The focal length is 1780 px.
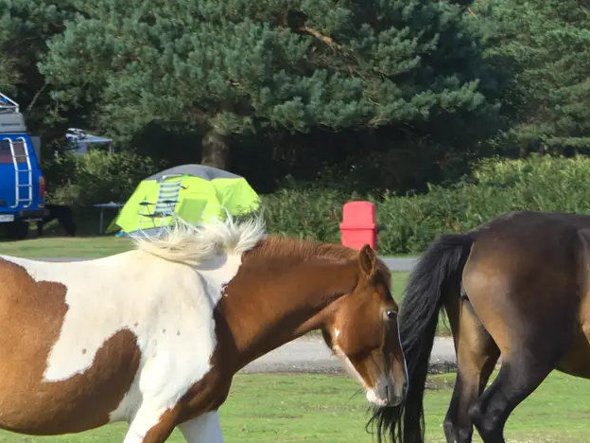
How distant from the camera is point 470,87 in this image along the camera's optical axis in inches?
1775

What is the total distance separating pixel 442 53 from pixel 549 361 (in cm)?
3644

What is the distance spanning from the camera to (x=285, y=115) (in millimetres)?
43989

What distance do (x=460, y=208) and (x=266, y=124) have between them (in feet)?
29.9

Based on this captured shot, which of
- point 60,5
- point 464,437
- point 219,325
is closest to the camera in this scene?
point 219,325

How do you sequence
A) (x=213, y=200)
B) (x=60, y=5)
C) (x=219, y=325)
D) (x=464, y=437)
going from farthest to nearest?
(x=60, y=5) → (x=213, y=200) → (x=464, y=437) → (x=219, y=325)

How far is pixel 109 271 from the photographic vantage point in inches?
354

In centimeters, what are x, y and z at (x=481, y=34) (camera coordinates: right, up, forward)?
(515, 514, 4936)

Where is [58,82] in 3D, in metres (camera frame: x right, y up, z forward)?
(-6.30, 3.67, 47.58)

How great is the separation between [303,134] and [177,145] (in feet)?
12.3

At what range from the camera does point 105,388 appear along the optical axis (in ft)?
28.6

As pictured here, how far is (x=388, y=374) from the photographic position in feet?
30.5

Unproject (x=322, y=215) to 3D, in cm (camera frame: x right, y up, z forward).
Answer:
(64, 14, 4075)

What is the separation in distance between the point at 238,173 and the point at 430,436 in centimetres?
3463

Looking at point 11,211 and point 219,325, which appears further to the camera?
point 11,211

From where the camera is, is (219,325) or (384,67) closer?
(219,325)

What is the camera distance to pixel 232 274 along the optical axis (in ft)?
30.0

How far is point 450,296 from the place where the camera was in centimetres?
1078

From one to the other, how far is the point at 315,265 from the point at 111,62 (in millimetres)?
37496

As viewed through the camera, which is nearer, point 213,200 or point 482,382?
point 482,382

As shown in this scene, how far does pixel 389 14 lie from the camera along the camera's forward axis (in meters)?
44.8

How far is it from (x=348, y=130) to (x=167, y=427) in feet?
130

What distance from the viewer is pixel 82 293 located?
8788 mm
